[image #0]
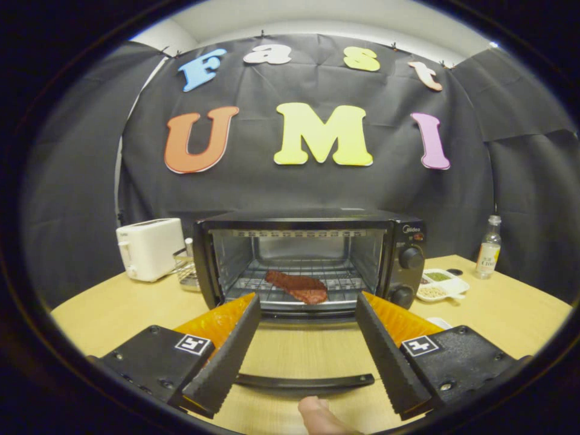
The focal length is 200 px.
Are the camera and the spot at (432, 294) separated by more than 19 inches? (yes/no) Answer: no
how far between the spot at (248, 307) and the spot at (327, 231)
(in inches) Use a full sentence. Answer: A straight line from the spot at (248, 307) to the spot at (327, 231) would be 6.5 inches long.
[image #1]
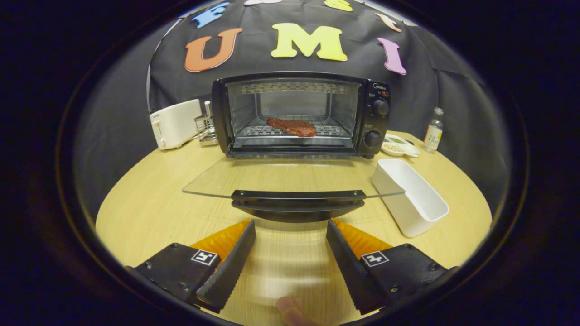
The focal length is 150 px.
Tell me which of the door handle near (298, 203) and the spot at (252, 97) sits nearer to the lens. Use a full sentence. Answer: From the camera's viewpoint, the closer of the door handle near (298, 203) and the spot at (252, 97) is the door handle near (298, 203).
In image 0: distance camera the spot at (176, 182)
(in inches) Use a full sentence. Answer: Along the camera's viewing axis, the spot at (176, 182) is 25.4 inches out.
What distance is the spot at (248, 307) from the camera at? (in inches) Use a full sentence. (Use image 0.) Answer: The depth of the spot at (248, 307) is 4.9 inches.
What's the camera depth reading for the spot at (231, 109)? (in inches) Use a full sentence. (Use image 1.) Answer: The spot at (231, 109) is at a depth of 10.2 inches.
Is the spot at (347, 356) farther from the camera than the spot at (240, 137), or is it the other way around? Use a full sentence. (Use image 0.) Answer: Measured from the camera, the farther of the spot at (347, 356) and the spot at (240, 137) is the spot at (240, 137).
